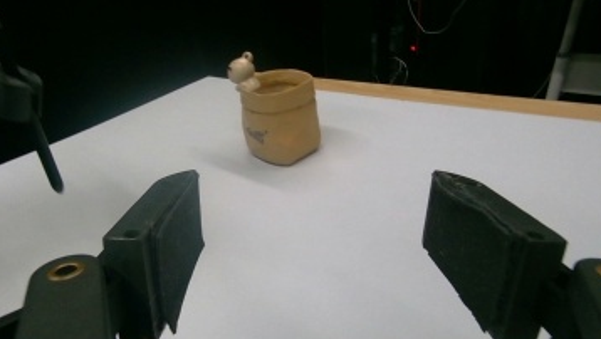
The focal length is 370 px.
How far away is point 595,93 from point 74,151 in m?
1.680

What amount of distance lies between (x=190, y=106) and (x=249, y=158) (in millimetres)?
227

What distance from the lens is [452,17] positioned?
5.086 ft

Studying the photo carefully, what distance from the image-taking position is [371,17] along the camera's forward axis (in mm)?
1590

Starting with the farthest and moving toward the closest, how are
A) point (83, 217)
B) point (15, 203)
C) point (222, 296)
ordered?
1. point (15, 203)
2. point (83, 217)
3. point (222, 296)

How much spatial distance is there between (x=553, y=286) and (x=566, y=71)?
166.6cm

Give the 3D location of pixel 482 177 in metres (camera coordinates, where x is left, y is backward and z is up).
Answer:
(-0.149, -0.307, -0.006)

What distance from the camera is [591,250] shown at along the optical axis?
0.744 feet

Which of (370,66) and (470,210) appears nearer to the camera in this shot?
(470,210)

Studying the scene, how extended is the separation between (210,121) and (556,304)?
47.6 cm

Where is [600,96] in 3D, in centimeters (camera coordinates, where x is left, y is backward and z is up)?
(-117.8, -150.6, 28.6)

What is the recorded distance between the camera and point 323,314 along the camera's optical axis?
211 millimetres

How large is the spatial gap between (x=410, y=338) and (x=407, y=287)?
0.112 ft

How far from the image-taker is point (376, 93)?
55.5cm

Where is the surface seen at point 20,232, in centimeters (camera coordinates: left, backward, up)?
(26.5, -32.6, -5.9)

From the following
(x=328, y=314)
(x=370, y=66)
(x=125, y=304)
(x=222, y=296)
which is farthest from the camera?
(x=370, y=66)

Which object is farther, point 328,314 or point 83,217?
point 83,217

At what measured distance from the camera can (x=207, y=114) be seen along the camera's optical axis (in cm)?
52.5

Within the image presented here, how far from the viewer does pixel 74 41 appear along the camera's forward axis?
0.743 metres

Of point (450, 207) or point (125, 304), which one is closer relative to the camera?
point (125, 304)

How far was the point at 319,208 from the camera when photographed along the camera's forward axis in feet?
0.983

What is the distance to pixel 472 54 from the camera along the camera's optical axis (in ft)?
5.034

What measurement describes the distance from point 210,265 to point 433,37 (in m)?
1.691
